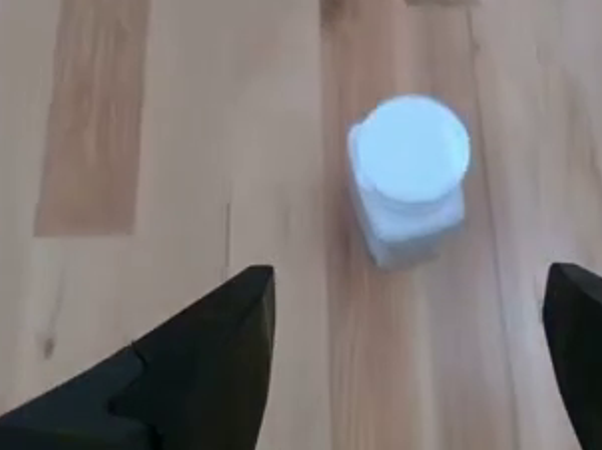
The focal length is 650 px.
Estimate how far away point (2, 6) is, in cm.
33.8
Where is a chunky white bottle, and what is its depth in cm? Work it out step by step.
Pixel: (409, 142)
Edges: (353, 182), (461, 182)
Span in pixels = 461 − 353 = 108 px
Actual span ≈ 3.8 cm
Depth = focal length × actual span ÷ span in pixels = 650 × 3.8 ÷ 108 = 22.9 cm
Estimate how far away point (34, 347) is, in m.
0.281
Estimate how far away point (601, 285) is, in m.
0.095
